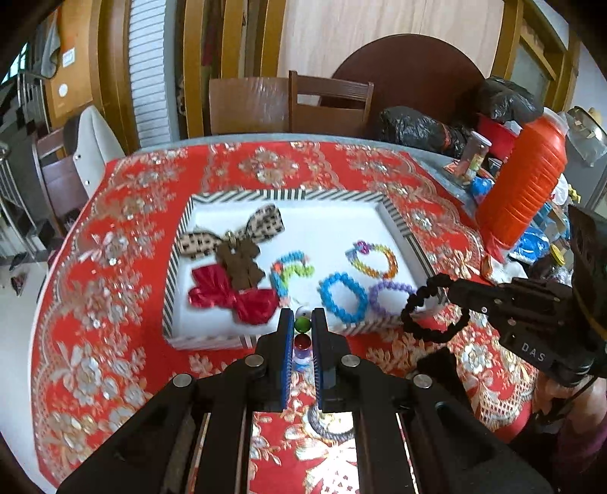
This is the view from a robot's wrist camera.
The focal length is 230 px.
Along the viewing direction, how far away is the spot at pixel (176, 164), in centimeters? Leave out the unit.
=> 45.8
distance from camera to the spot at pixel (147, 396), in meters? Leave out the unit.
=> 0.170
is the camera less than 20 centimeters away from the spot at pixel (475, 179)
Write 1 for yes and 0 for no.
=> 0
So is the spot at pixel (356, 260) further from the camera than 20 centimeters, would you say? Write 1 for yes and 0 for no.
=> 1
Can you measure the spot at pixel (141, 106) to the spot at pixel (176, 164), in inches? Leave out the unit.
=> 29.2
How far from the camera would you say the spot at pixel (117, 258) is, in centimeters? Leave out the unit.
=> 27.4
